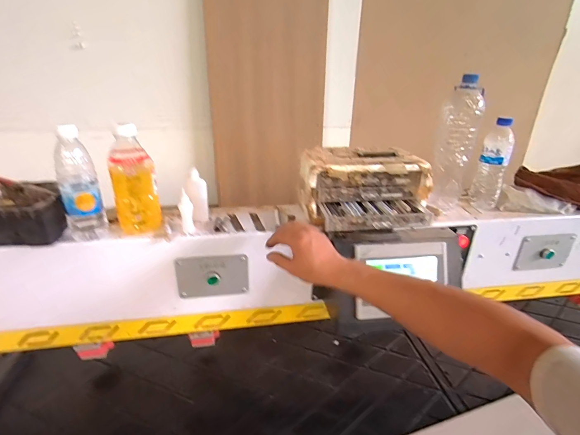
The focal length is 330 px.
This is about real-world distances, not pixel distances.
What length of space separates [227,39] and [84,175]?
3.798 ft

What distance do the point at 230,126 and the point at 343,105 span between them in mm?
715

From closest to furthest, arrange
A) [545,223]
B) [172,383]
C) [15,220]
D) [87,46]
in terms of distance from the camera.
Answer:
[15,220] → [545,223] → [172,383] → [87,46]

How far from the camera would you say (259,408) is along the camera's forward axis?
0.822m

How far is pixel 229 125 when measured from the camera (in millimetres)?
1692

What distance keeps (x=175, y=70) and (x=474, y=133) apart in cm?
144.7

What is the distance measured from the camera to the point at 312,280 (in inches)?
20.84

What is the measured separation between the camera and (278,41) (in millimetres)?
1555

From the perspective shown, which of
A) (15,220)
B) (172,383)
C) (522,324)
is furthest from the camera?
(172,383)

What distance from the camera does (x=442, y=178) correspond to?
0.815m

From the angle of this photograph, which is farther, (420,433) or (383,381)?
(383,381)

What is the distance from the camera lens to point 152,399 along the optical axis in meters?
0.845

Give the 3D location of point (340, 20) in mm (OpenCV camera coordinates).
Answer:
(265, -1032, 1709)

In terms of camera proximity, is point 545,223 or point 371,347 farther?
point 371,347

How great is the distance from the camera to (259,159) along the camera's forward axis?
1770mm

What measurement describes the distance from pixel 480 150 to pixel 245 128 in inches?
46.93

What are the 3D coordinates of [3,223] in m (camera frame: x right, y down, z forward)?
(-0.491, 0.010, 0.559)

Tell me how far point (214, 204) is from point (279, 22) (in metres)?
0.985

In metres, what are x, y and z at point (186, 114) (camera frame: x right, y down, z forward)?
(-0.548, -0.542, 1.723)

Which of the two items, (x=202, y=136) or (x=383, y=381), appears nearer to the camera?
(x=383, y=381)

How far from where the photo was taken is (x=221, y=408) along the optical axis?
0.821 metres

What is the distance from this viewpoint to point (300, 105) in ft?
5.662

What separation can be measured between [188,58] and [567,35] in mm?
2219
